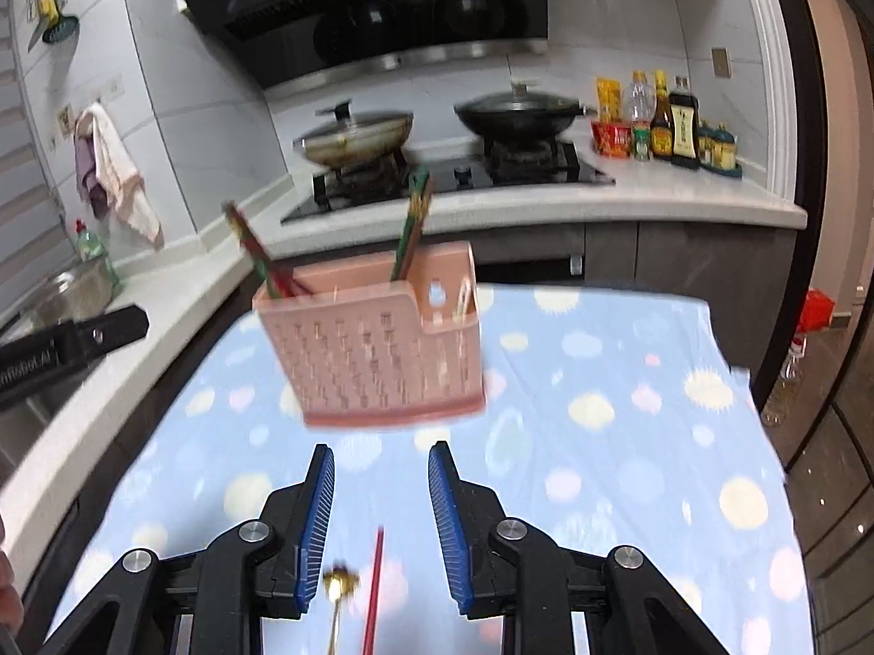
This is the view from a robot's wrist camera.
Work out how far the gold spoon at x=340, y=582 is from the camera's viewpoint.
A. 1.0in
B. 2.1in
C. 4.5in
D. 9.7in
D
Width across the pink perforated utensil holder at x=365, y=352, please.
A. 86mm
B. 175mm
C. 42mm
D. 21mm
B
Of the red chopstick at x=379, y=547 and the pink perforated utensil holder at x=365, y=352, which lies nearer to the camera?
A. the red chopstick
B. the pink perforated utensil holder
A
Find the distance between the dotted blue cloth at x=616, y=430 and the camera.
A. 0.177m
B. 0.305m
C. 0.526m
B
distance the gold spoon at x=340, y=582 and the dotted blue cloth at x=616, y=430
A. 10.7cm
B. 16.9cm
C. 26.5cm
C
